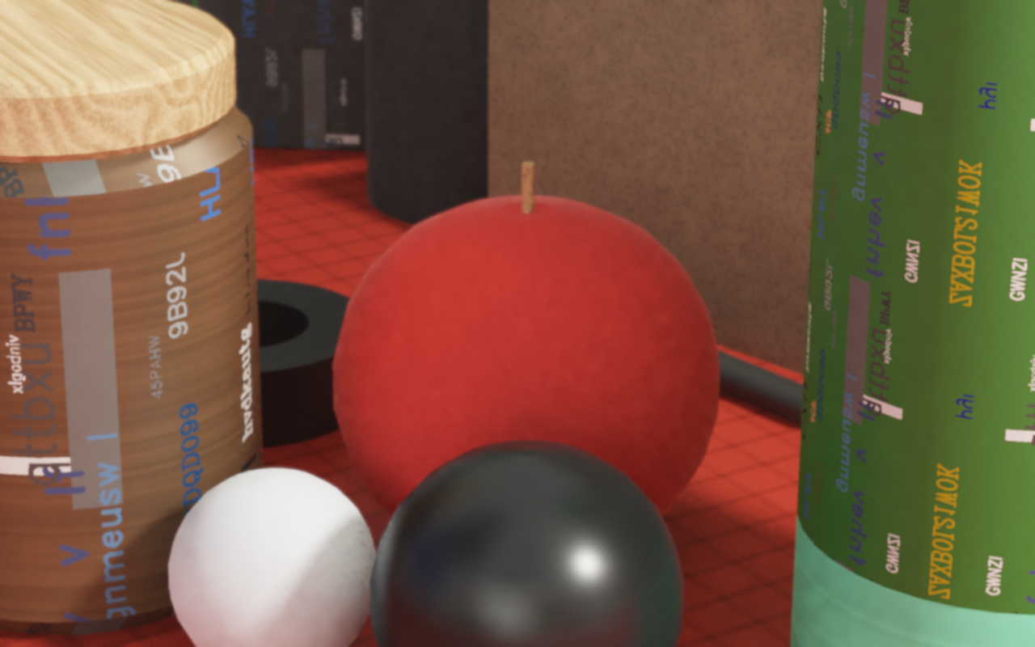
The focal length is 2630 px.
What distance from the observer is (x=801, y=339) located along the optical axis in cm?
64.3

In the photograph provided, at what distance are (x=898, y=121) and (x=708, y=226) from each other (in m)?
0.231

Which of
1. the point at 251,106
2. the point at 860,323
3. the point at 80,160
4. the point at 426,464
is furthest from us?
the point at 251,106

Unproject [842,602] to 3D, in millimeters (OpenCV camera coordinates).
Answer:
(57, 49, 463)

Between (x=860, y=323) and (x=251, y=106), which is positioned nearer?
(x=860, y=323)

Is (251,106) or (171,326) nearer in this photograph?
(171,326)

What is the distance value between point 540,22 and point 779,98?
8.0 cm

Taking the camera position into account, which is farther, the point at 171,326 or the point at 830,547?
the point at 171,326

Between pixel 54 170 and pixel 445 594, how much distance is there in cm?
10.9

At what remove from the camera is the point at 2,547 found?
50.7cm

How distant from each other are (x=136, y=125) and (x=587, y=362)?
0.321 ft

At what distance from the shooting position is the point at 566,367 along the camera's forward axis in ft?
1.666

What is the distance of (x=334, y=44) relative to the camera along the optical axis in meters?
0.798

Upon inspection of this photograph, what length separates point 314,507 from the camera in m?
0.489

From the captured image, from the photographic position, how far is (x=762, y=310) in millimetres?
650

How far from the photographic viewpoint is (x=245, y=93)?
0.806 meters

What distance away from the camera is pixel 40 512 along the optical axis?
0.503 meters

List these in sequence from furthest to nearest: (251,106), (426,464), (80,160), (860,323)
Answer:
1. (251,106)
2. (426,464)
3. (80,160)
4. (860,323)

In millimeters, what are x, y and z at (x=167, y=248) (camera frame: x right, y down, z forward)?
(-66, -14, 493)

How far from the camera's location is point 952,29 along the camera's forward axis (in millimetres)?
414

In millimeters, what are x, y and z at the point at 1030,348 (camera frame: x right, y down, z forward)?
(83, 4, 427)

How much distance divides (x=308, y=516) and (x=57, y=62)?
0.097 meters

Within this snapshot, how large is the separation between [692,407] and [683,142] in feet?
0.471
